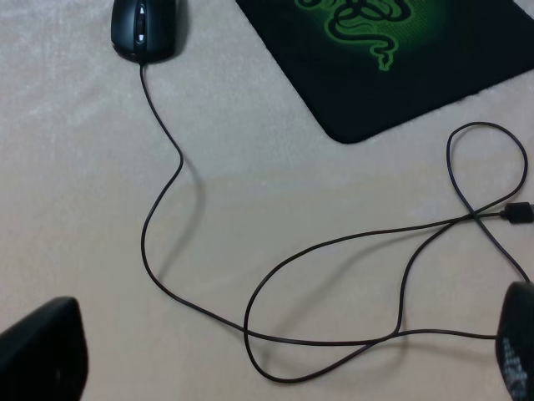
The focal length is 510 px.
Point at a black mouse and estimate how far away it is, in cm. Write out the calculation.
Location: (143, 24)
Opposite edges: (111, 32), (175, 32)
Size in pixels = 175 − 111 = 64 px
Physical size ≈ 5.7 cm
Depth = focal length × physical size ÷ size in pixels = 510 × 5.7 ÷ 64 = 45.4 cm
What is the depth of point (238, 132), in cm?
42.3
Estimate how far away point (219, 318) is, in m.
0.342
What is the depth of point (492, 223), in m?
0.381
